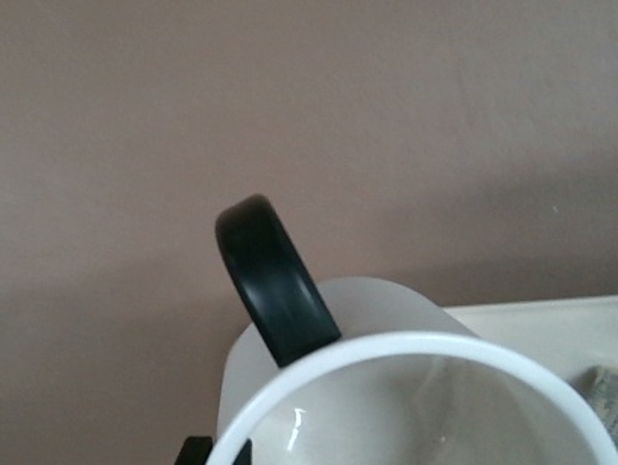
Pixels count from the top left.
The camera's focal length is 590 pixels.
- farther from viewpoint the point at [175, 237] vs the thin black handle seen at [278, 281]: the point at [175, 237]
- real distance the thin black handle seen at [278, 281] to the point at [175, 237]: 22.1 cm
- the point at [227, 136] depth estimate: 33.2 cm
